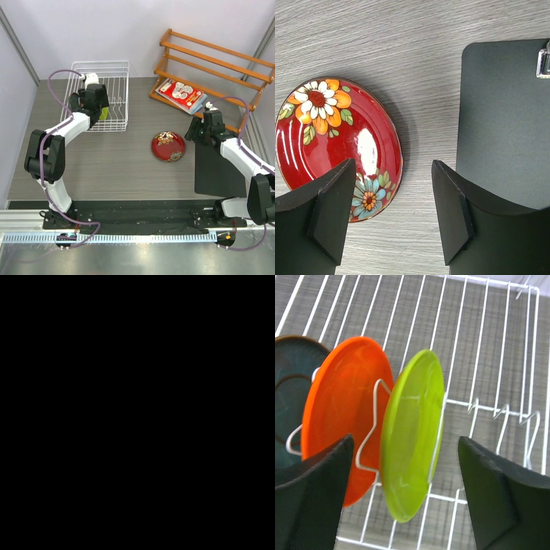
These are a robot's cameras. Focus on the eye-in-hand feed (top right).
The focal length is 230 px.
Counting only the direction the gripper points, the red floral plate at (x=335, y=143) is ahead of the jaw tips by 3in.
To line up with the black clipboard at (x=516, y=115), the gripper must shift right.
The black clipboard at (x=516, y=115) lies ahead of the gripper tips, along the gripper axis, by 2in.
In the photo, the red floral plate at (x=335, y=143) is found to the left of the gripper.
